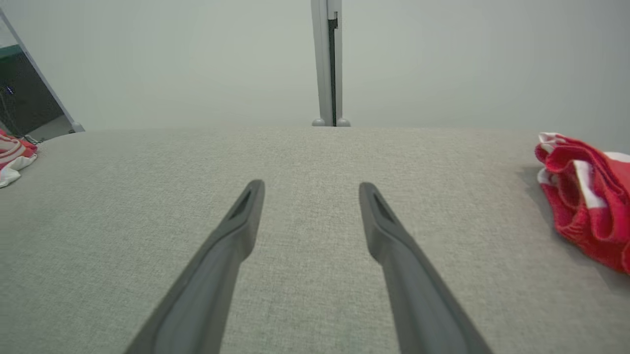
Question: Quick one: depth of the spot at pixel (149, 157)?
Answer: From where the picture was taken, the spot at pixel (149, 157) is about 35.2 cm away.

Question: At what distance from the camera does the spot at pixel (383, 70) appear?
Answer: The distance between the lens and the spot at pixel (383, 70) is 57.6 cm.

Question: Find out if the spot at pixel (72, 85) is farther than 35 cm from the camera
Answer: Yep.

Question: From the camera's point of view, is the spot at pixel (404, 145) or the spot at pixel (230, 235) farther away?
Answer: Measured from the camera, the farther of the spot at pixel (230, 235) and the spot at pixel (404, 145) is the spot at pixel (404, 145).

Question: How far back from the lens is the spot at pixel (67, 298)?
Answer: In camera coordinates, the spot at pixel (67, 298) has a depth of 18.4 cm.

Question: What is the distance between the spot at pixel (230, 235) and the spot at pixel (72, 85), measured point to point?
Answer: The direct distance between the spot at pixel (230, 235) and the spot at pixel (72, 85) works out to 111.5 cm.

